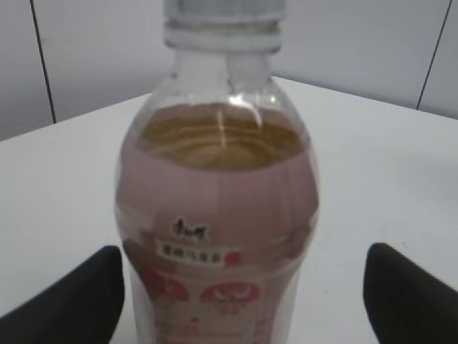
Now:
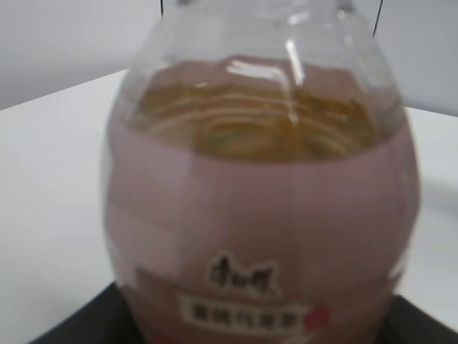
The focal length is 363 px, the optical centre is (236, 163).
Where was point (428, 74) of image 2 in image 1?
out of view
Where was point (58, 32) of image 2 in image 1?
[150, 42]
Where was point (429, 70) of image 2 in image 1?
out of view
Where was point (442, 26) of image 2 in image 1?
out of view
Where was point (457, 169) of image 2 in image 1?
out of view
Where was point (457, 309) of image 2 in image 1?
out of view
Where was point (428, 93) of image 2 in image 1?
out of view
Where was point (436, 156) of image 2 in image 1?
out of view
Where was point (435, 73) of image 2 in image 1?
out of view
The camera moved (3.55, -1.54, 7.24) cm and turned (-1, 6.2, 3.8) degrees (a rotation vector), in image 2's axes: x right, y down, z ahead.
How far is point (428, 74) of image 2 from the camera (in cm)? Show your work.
In image 1: out of view, so can't triangulate
Depth ≈ 53.0 cm
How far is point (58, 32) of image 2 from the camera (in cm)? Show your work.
In image 1: (150, 42)
Lens distortion: small
With the camera's turn undone = (150, 42) rotated by (1, -6.2, -3.8) degrees = (98, 38)
Disparity in x = 98 - 58 = 40 px
Pixels from centre = 98 - 236 = -138 px
Depth = (focal length * move right - pixels from centre * move ahead) / disparity = (363 * 3.55 - (-138) * 7.24) / 40 = (1288.65 - (-999.12)) / 40 = 2287.77 / 40 = 57.2 cm
